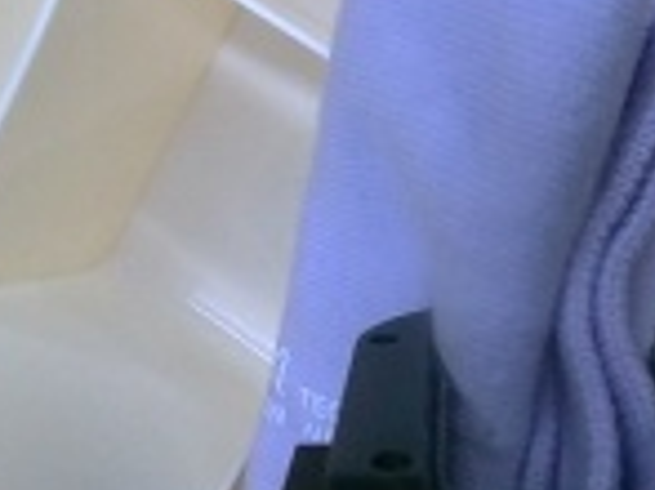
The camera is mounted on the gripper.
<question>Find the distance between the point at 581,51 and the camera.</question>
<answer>8.3 cm.</answer>
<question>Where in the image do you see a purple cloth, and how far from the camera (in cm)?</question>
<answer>536,247, 8.8 cm</answer>
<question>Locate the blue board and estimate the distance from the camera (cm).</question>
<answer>Not in this picture.</answer>
